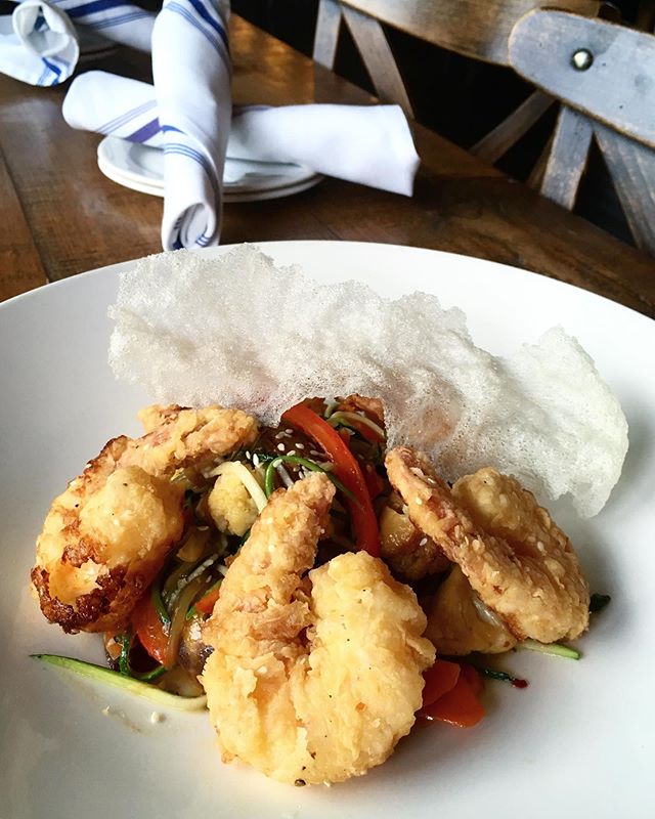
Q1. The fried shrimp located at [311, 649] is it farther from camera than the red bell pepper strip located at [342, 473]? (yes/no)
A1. no

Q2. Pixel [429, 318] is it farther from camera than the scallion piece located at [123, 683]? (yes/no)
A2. yes

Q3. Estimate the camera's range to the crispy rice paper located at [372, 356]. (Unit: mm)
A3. 411 mm

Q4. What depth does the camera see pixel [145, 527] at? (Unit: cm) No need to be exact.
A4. 37 cm

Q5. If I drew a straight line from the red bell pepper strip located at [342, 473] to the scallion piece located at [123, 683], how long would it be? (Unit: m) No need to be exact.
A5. 0.09 m

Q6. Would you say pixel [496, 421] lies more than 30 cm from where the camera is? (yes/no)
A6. yes

